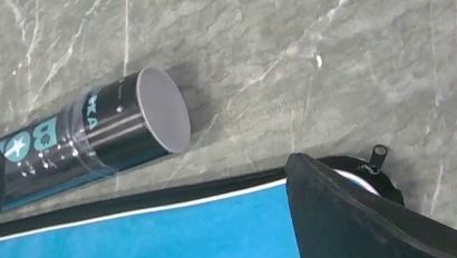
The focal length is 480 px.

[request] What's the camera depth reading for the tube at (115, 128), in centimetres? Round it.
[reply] 32
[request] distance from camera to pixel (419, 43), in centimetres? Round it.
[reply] 32
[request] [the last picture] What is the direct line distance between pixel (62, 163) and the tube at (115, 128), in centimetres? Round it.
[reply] 6
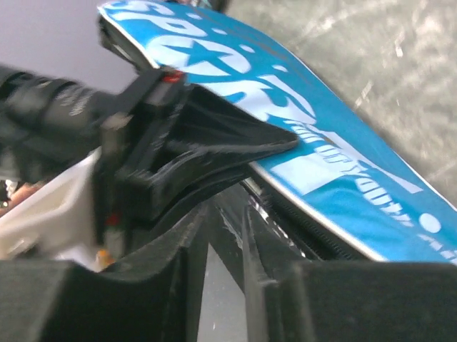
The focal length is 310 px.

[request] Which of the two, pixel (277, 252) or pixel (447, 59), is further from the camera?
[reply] pixel (447, 59)
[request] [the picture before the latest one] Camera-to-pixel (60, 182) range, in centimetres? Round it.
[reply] 36
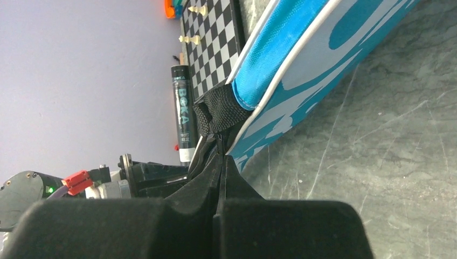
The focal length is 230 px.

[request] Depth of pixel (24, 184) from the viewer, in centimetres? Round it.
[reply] 24
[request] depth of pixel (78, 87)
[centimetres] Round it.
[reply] 76
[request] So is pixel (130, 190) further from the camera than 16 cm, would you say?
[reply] Yep.
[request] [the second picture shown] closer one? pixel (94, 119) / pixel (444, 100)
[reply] pixel (94, 119)
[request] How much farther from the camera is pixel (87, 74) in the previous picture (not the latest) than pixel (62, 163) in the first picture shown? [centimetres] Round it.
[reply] 37
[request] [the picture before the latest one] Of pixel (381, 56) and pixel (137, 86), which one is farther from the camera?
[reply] pixel (381, 56)
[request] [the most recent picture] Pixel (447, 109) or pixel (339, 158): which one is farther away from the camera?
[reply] pixel (339, 158)
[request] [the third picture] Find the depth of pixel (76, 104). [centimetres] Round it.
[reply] 76
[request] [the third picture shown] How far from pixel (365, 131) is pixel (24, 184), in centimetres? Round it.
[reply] 38
